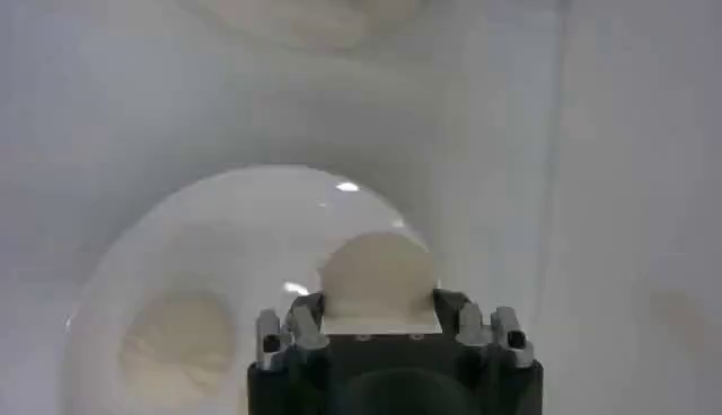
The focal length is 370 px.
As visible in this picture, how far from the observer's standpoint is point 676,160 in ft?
1.046

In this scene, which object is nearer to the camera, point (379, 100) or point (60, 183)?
point (60, 183)

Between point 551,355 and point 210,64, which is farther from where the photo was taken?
point 551,355

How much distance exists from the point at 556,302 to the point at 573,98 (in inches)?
9.29

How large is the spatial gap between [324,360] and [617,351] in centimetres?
34.5

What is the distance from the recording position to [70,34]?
0.278 m

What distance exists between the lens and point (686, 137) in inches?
12.37

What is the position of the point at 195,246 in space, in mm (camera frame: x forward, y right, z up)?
(296, -136, -27)

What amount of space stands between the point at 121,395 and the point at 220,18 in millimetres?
315

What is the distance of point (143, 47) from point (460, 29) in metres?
0.314

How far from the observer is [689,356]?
292 millimetres

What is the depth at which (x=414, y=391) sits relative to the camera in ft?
0.348

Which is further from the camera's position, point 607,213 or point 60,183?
point 607,213

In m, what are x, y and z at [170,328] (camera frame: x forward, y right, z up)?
(0.293, -0.155, -0.093)

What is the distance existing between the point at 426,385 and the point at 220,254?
24.2 cm

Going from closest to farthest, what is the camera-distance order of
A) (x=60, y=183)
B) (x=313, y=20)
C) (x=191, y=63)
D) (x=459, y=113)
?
(x=60, y=183) → (x=191, y=63) → (x=313, y=20) → (x=459, y=113)

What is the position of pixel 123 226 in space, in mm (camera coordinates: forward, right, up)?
(288, -190, -10)

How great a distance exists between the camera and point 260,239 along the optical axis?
0.318m

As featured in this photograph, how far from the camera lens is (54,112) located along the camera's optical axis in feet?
0.898

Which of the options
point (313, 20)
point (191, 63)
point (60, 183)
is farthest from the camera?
point (313, 20)

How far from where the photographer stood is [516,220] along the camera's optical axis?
0.426 m

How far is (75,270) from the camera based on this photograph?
0.906 feet

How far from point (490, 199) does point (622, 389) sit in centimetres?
21.8
